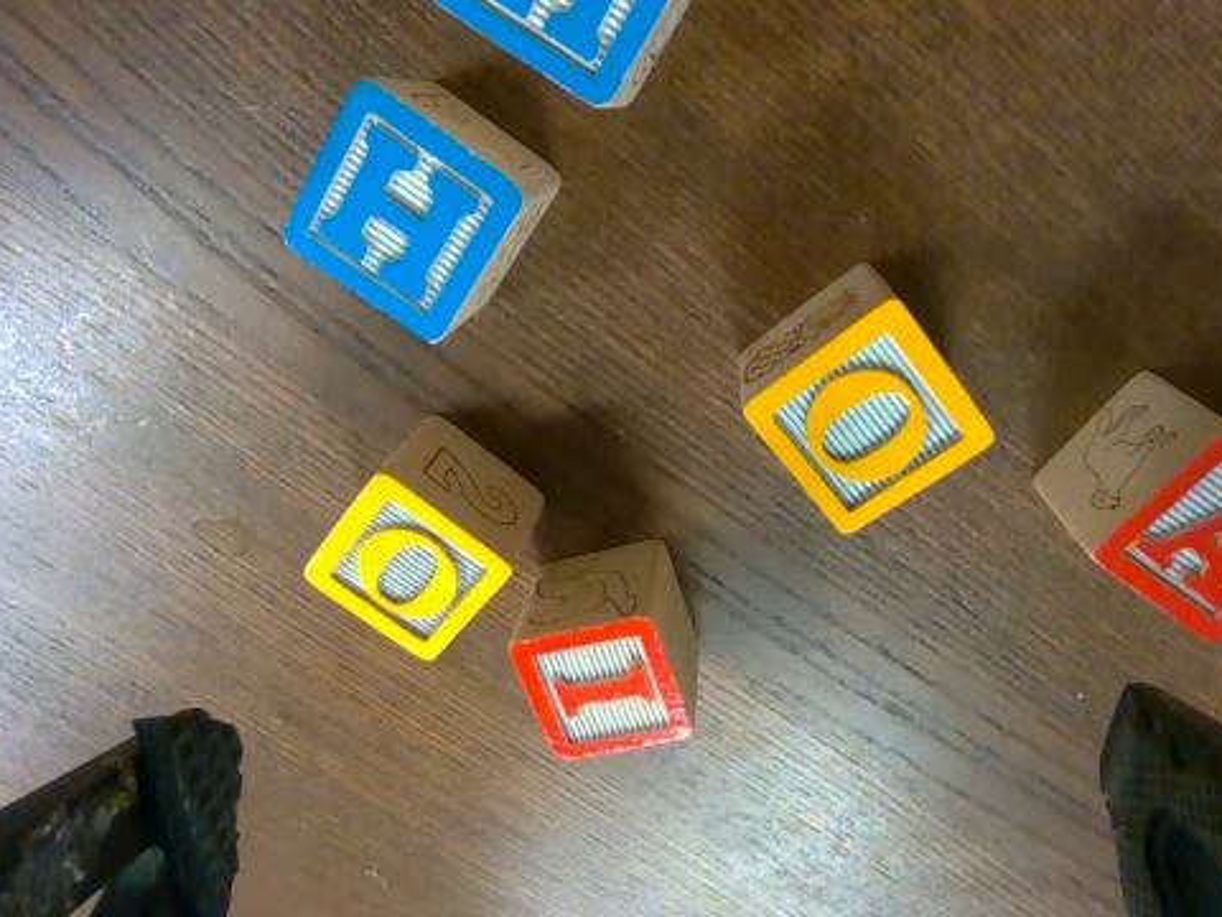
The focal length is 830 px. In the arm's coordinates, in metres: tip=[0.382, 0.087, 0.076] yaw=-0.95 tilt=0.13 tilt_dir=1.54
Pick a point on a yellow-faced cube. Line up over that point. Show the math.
Yellow-faced cube: pixel (861, 411)
Going straight down, the gripper lands at: (683, 474)
Offset right in the picture: about 0.029 m
Offset up in the picture: about 0.026 m
Picture right, in the arm's axes = (cos(yaw), sin(yaw)) = (cos(-0.95), sin(-0.95)) = (0.582, -0.813)
Picture up, in the arm's axes = (-sin(yaw), cos(yaw)) = (0.813, 0.582)
Move = offset right * picture right + offset up * picture up = 0.029 * (0.582, -0.813) + 0.026 * (0.813, 0.582) = (0.038, -0.008) m
New position = tip + move = (0.382, 0.087) + (0.038, -0.008) = (0.420, 0.079) m
Length of the move = sqrt(0.038^2 + (-0.008)^2) = 0.039 m
Lined up before the move (within 0.02 m)? 0.039 >= 0.02, so no
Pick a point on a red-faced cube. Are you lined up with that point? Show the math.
Red-faced cube: pixel (607, 645)
Going straight down, the gripper lands at: (683, 474)
Offset right in the picture: about -0.012 m
Offset up in the picture: about -0.023 m
Picture right, in the arm's axes = (cos(yaw), sin(yaw)) = (cos(-0.95), sin(-0.95)) = (0.582, -0.813)
Picture up, in the arm's axes = (-sin(yaw), cos(yaw)) = (0.813, 0.582)
Move = offset right * picture right + offset up * picture up = -0.012 * (0.582, -0.813) + (-0.023) * (0.813, 0.582) = (-0.026, -0.004) m
New position = tip + move = (0.382, 0.087) + (-0.026, -0.004) = (0.356, 0.083) m
Length of the move = sqrt((-0.026)^2 + (-0.004)^2) = 0.026 m
Lined up (within 0.02 m)? 0.026 >= 0.02, so no
